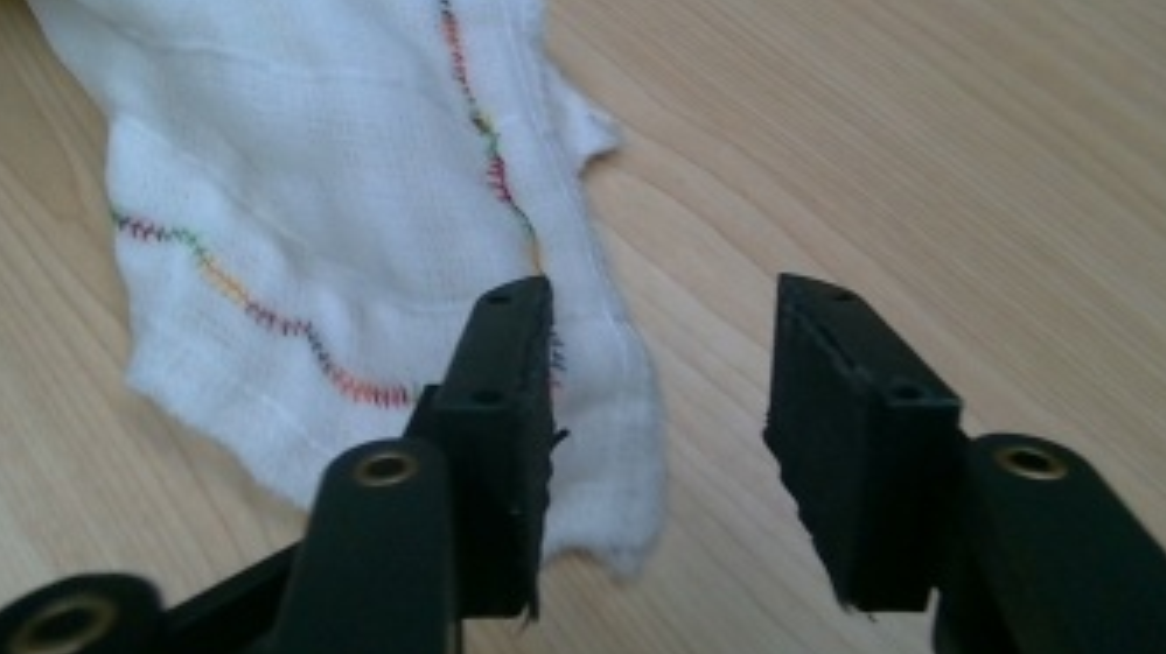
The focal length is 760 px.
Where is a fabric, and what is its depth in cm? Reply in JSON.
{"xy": [358, 134], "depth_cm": 16.7}
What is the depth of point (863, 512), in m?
0.072
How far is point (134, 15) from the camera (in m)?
0.173
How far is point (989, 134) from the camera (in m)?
0.224
